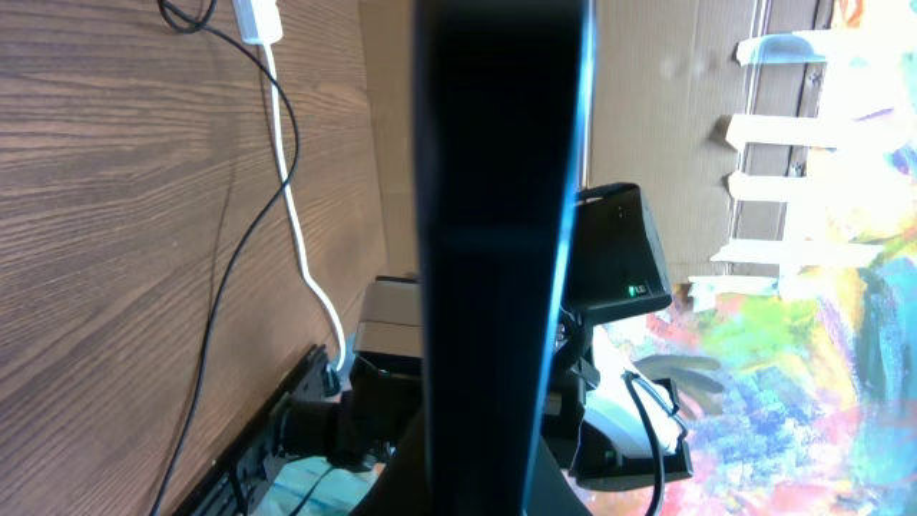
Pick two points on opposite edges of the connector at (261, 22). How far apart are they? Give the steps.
True size ≈ 5.0 cm
Edge pixels: (238, 22), (280, 22)
Size in pixels = 280 - 238 = 42 px
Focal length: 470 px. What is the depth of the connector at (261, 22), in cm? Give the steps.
Distance = focal length · true size / size in pixels = 470 · 5.0 / 42 = 56.0 cm
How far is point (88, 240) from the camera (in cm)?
33.8
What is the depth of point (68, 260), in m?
0.322
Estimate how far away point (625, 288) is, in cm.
23.2
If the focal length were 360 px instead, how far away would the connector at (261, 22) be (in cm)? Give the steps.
Distance = focal length · true size / size in pixels = 360 · 5.0 / 42 = 42.9 cm
